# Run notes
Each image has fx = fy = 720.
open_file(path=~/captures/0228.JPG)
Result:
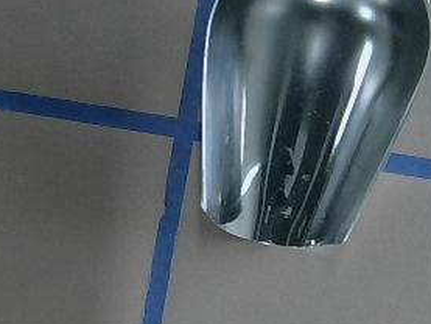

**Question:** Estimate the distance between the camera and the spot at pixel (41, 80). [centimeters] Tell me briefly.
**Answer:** The spot at pixel (41, 80) sits about 35.8 cm away.

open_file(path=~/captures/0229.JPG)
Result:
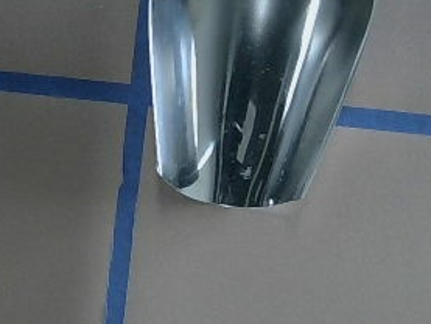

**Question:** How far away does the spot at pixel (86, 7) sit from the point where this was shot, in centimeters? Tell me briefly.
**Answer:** About 35.0 cm.

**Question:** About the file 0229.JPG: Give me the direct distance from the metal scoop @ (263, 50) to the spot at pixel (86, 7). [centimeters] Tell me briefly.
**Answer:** I'd say 9.4 cm.

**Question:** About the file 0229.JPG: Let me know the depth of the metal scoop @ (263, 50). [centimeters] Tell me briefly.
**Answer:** About 32.0 cm from the camera.

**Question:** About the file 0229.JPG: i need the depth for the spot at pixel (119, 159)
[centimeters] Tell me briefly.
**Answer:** Depth: 35.4 cm.

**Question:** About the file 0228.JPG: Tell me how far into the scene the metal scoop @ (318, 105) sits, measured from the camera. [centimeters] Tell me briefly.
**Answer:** Maybe 32.7 cm.

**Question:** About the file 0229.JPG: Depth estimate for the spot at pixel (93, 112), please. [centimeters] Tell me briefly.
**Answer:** I'd estimate 35.3 cm.

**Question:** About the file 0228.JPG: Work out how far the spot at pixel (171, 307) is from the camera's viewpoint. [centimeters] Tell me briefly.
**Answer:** 36.3 cm or so.

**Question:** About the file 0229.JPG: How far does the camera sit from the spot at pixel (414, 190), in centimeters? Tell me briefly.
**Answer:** Maybe 35.8 cm.

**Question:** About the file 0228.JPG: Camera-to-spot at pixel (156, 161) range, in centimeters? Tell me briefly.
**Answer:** It's about 36.1 cm away.

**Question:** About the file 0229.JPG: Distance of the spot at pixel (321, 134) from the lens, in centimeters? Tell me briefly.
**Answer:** That's 32.8 cm.

